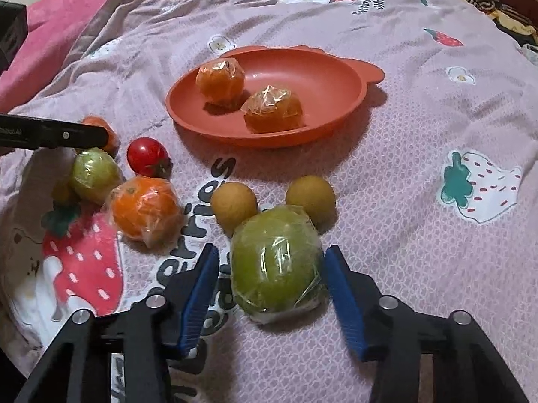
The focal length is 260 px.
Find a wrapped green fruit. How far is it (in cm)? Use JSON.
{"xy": [277, 260], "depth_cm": 10.1}
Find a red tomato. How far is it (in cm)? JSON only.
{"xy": [148, 157], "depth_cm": 16.2}
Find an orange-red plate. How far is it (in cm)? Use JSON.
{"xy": [317, 88], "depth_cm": 19.6}
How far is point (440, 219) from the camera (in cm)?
12.0
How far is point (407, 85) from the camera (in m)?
0.193
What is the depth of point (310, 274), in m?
0.100
